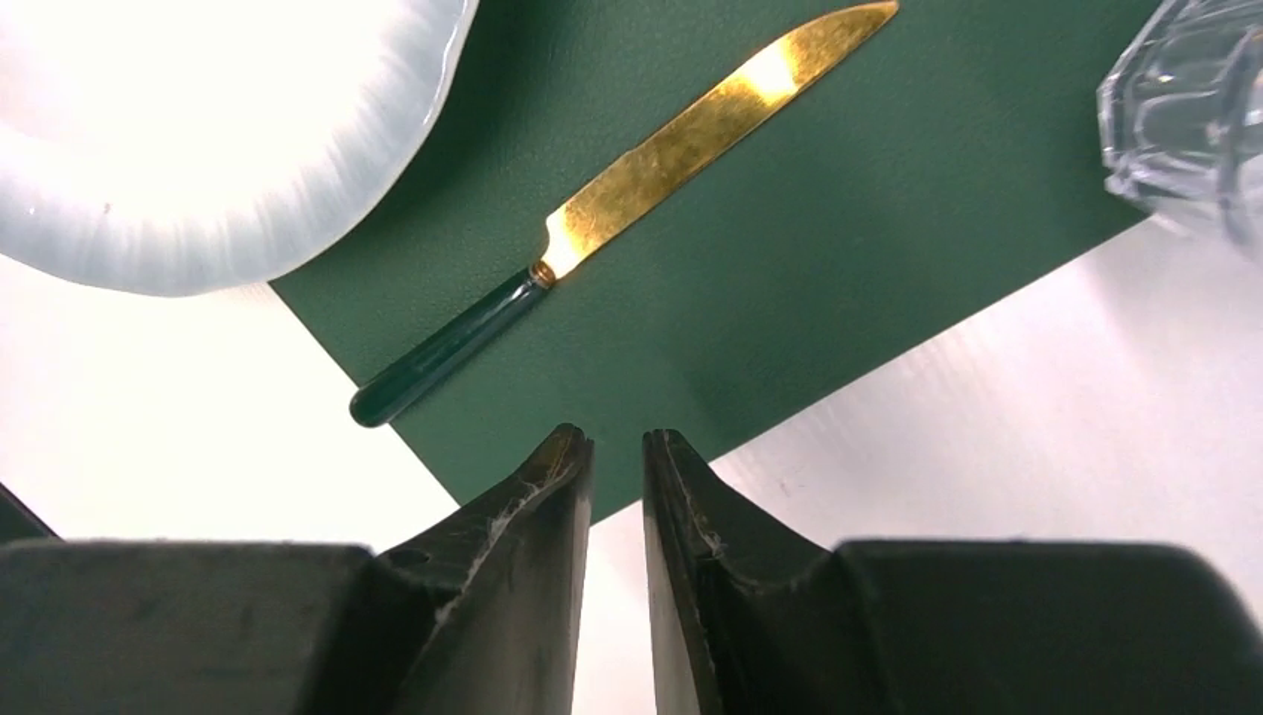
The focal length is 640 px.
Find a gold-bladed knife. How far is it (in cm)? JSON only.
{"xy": [656, 164], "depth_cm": 17.7}
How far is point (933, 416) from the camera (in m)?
0.196
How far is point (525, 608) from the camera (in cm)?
6.3
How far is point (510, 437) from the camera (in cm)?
21.9
